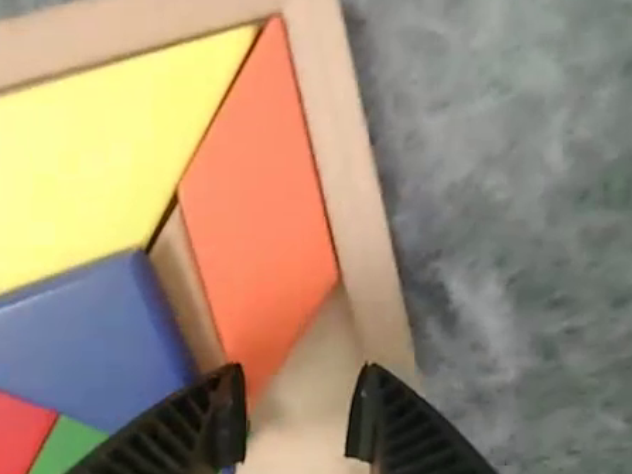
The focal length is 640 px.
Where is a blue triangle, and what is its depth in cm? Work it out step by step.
Position in the image: (67, 347)
Opposite edges: (18, 289), (64, 415)
Size in the image = √((64 − 18)² + (415 − 289)²) = 134 px
True size ≈ 2.7 cm
Depth = focal length × true size / size in the image = 640 × 2.7 / 134 = 12.9 cm
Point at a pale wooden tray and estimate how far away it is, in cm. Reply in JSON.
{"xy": [359, 186], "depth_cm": 12.2}
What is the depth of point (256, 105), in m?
0.12
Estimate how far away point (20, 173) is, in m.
0.12
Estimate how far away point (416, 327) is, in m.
0.14
